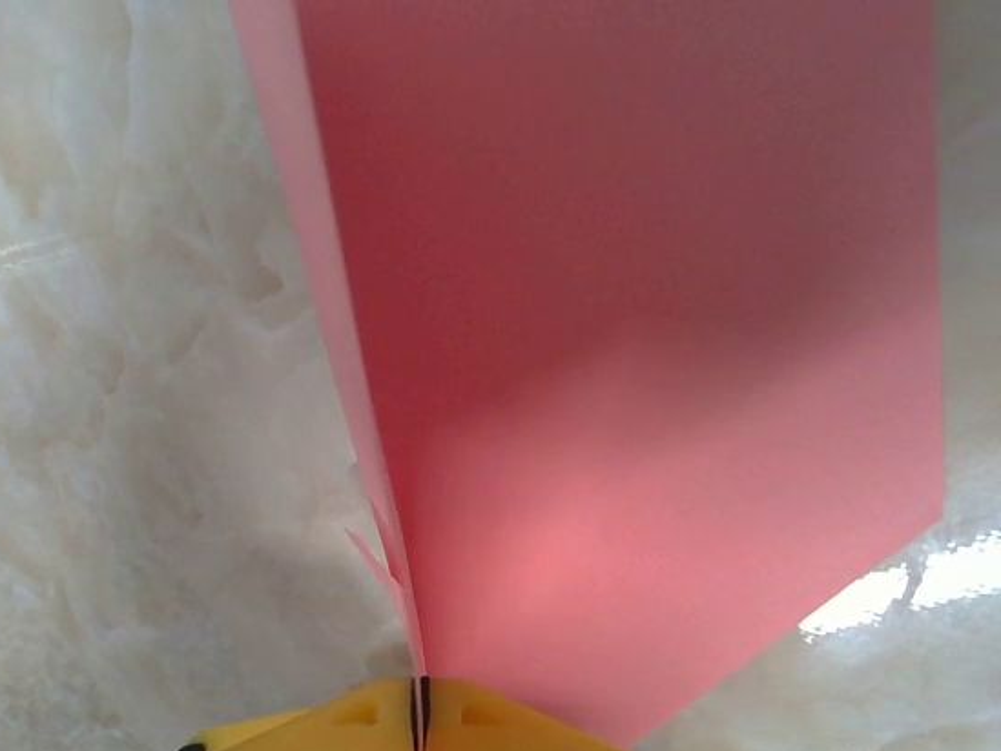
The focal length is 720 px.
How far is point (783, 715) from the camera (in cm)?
12.6
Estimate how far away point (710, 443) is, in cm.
10.6
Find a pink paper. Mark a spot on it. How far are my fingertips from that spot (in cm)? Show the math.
Where the fingertips would meet: at (422, 716), depth ≈ 9.3 cm
Pink paper: at (633, 299), depth ≈ 10.2 cm
Ahead = object depth − fingertip depth = 10.2 − 9.3 = 0.9 cm
Right of the fingertips ≈ 3.0 cm
Down from the fingertips ≈ -5.6 cm
Straight-line distance = √(ahead² + right² + down²) = √(0.9² + 3.0² + (-5.6)²) = 6.4 cm
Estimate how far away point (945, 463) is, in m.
0.094
